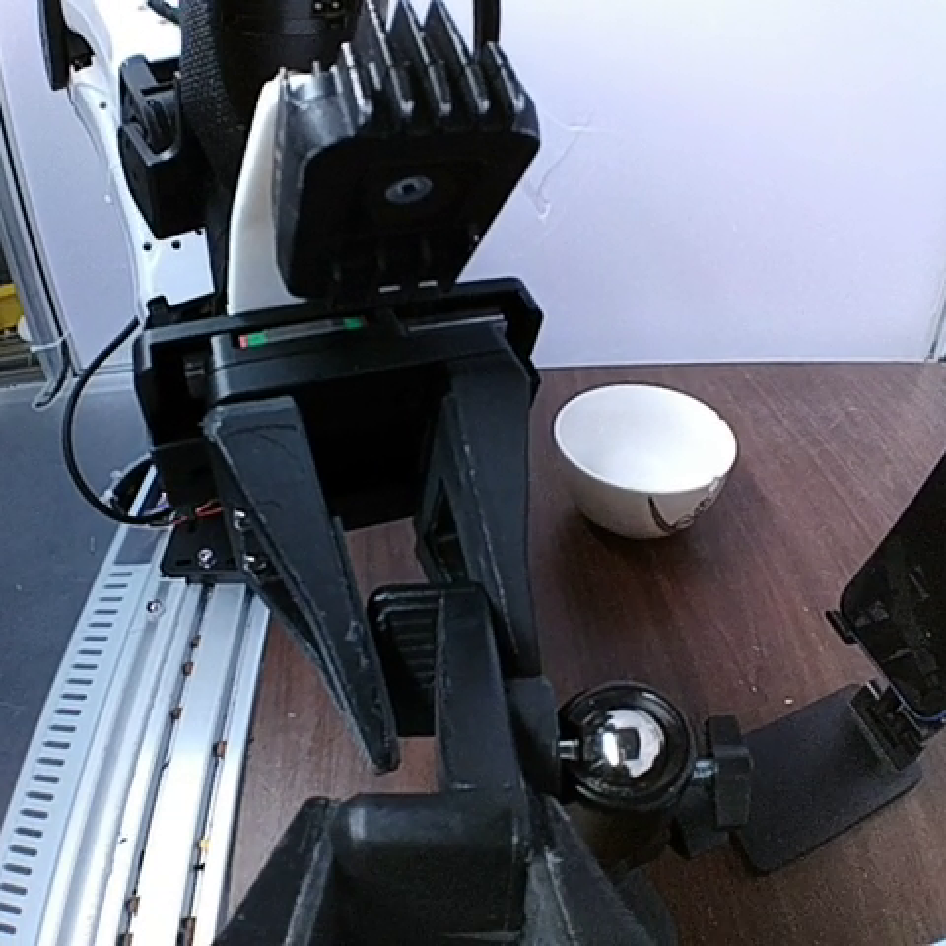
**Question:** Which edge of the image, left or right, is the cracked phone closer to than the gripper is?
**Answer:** right

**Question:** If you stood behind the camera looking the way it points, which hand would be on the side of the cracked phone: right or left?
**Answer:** right

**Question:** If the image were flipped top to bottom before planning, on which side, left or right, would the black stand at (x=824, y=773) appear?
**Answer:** right

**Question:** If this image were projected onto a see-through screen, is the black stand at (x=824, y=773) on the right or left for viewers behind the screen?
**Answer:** left

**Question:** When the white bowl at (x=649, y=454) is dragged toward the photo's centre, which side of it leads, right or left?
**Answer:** left

